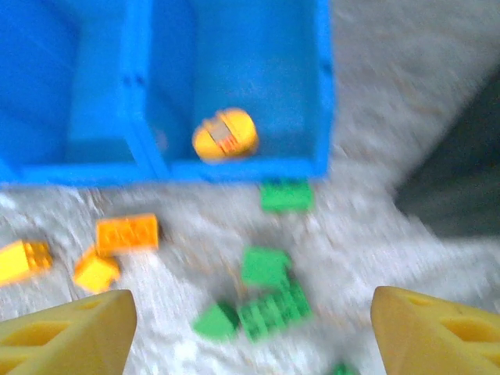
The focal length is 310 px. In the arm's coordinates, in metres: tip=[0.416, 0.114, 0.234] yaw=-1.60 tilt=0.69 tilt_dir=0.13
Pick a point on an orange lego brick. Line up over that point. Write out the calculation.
Orange lego brick: pixel (129, 233)
Spot straight below the gripper: (281, 275)
Error right in the picture ≈ -0.152 m
Error up in the picture ≈ 0.042 m
Picture right, in the arm's axes = (cos(yaw), sin(yaw)) = (cos(-1.60), sin(-1.60)) = (-0.029, -1.000)
Picture up, in the arm's axes = (-sin(yaw), cos(yaw)) = (1.000, -0.029)
Move = error right × picture right + error up × picture up = -0.152 × (-0.029, -1.000) + 0.042 × (1.000, -0.029) = (0.046, 0.151) m
New position = tip + move = (0.416, 0.114) + (0.046, 0.151) = (0.462, 0.265) m
Distance to move = √(0.046² + 0.151²) = 0.158 m
Lined up before moving (within 0.02 m)? 0.158 ≥ 0.02, so no
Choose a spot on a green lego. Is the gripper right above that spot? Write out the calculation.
Green lego: pixel (217, 323)
Spot straight below the gripper: (281, 275)
Error right in the picture ≈ -0.059 m
Error up in the picture ≈ -0.041 m
Picture right, in the arm's axes = (cos(yaw), sin(yaw)) = (cos(-1.60), sin(-1.60)) = (-0.029, -1.000)
Picture up, in the arm's axes = (-sin(yaw), cos(yaw)) = (1.000, -0.029)
Move = error right × picture right + error up × picture up = -0.059 × (-0.029, -1.000) + (-0.041) × (1.000, -0.029) = (-0.039, 0.060) m
New position = tip + move = (0.416, 0.114) + (-0.039, 0.060) = (0.377, 0.174) m
Distance to move = √((-0.039)² + 0.060²) = 0.072 m
Lined up (within 0.02 m)? 0.072 ≥ 0.02, so no
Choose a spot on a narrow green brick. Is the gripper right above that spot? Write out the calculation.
Narrow green brick: pixel (291, 195)
Spot straight below the gripper: (281, 275)
Error right in the picture ≈ 0.011 m
Error up in the picture ≈ 0.071 m
Picture right, in the arm's axes = (cos(yaw), sin(yaw)) = (cos(-1.60), sin(-1.60)) = (-0.029, -1.000)
Picture up, in the arm's axes = (-sin(yaw), cos(yaw)) = (1.000, -0.029)
Move = error right × picture right + error up × picture up = 0.011 × (-0.029, -1.000) + 0.071 × (1.000, -0.029) = (0.071, -0.013) m
New position = tip + move = (0.416, 0.114) + (0.071, -0.013) = (0.487, 0.101) m
Distance to move = √(0.071² + (-0.013)²) = 0.072 m
Lined up (within 0.02 m)? 0.072 ≥ 0.02, so no
